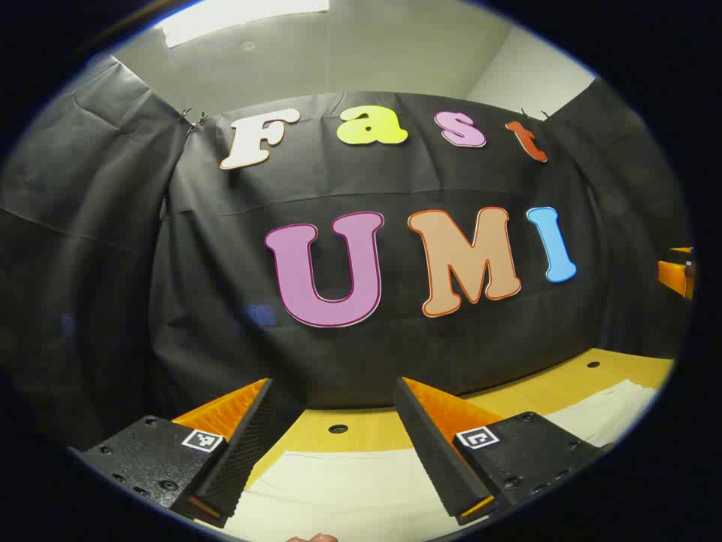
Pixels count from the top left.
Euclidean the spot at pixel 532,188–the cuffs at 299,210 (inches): cuffs not visible
foreground pick, the small square black-and-white marker at 202,439 vs the spot at pixel 385,309: small square black-and-white marker at 202,439
distance camera to the spot at pixel 287,322 (inches): 24.1
